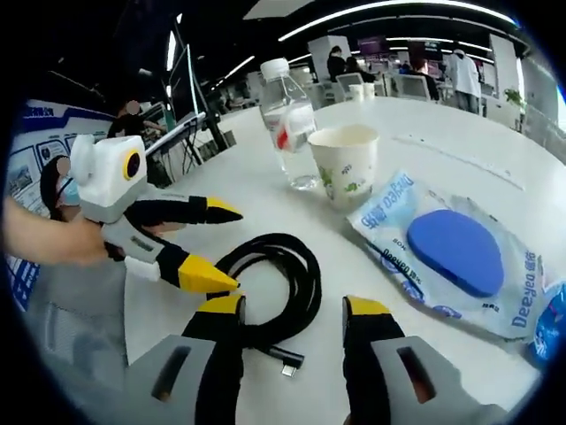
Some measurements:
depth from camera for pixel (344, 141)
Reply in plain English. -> Measured from the camera, pixel (344, 141) is 195mm away.
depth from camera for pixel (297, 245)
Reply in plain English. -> Measured from the camera, pixel (297, 245) is 171mm away.
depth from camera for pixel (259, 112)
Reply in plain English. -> Measured from the camera, pixel (259, 112) is 1803mm away.
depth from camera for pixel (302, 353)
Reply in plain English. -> Measured from the camera, pixel (302, 353) is 105mm away.
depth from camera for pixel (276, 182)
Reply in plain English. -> Measured from the camera, pixel (276, 182) is 292mm away.
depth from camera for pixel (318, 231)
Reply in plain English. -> Measured from the camera, pixel (318, 231) is 190mm away.
